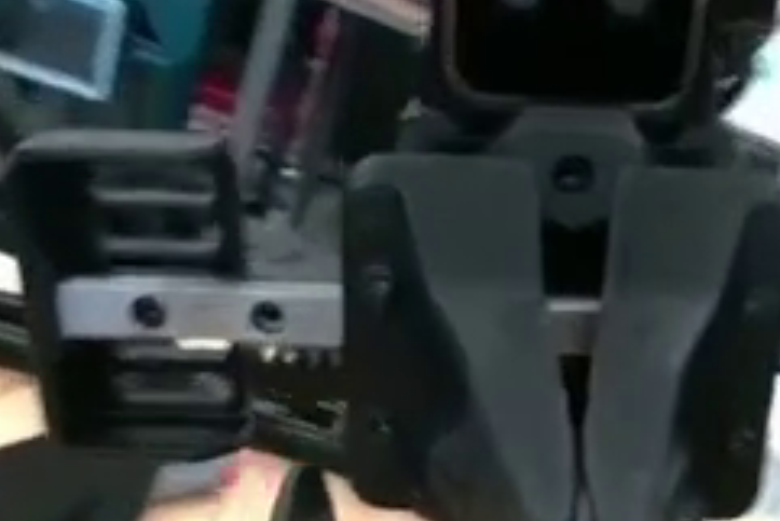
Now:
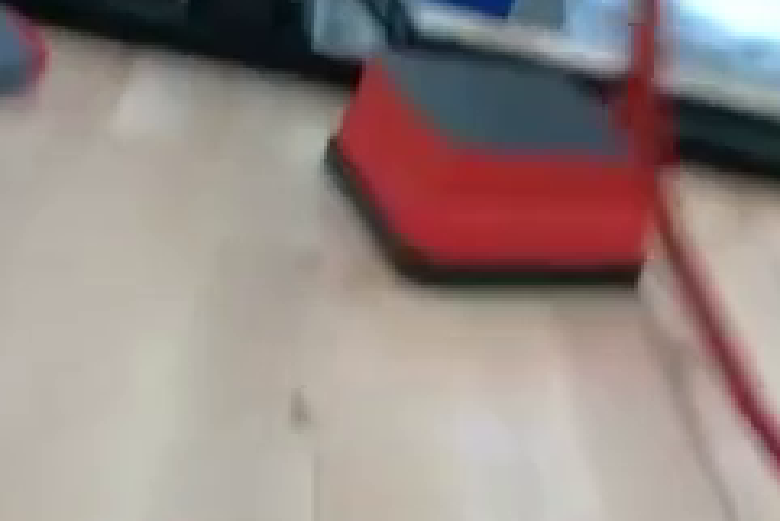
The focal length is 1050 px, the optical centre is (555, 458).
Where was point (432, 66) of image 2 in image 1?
hidden
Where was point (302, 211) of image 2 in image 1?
out of view
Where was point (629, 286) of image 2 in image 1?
out of view
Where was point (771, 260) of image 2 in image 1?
out of view
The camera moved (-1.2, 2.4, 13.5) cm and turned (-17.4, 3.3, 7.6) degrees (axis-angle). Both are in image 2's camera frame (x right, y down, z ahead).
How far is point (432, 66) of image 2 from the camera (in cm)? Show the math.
In image 1: hidden, so can't triangulate
Depth by eye ~ 43.4 cm
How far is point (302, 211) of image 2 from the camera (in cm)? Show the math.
In image 1: out of view, so can't triangulate
Depth by eye ~ 41.9 cm
